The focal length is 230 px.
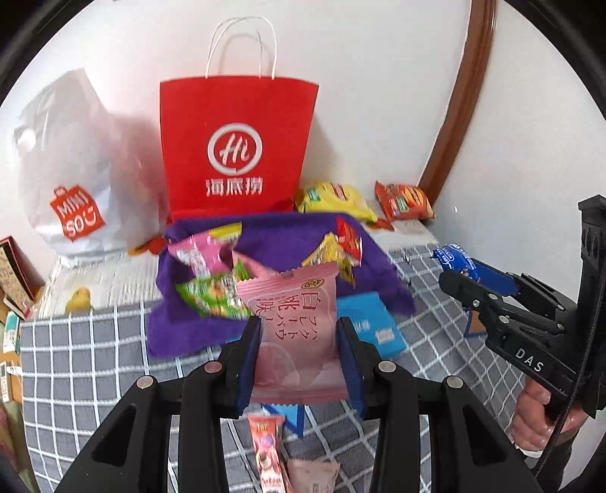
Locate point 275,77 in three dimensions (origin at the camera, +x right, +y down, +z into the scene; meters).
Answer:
(-0.032, -0.254, 0.241)

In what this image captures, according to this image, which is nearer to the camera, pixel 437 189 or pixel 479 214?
pixel 479 214

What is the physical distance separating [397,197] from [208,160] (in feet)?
1.504

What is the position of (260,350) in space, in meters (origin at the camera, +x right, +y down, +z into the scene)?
(-0.018, 0.041, 0.103)

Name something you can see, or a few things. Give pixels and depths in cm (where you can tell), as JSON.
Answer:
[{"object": "light blue tissue pack", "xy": [369, 322], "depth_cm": 24.5}, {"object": "grey checked bedcover", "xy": [83, 360]}, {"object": "white plastic bag", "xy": [76, 171]}, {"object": "green packet", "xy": [212, 296], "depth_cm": 22.5}, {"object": "pink packet", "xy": [294, 334], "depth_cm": 10.3}, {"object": "red paper bag", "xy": [235, 144], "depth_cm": 30.4}]

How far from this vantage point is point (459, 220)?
562 millimetres

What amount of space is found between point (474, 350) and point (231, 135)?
0.517m

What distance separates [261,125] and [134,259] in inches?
11.61

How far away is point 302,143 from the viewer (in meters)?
0.331

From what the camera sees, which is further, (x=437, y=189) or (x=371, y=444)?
(x=437, y=189)

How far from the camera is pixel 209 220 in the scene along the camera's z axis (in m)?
0.373

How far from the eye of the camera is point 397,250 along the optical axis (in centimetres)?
43.8

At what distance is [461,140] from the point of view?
47.7 centimetres

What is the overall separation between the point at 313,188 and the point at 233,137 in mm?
220

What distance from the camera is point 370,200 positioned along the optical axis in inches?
23.81

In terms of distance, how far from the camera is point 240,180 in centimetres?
35.1

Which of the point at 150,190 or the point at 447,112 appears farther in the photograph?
the point at 447,112

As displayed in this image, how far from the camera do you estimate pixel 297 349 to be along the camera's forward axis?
0.100 metres
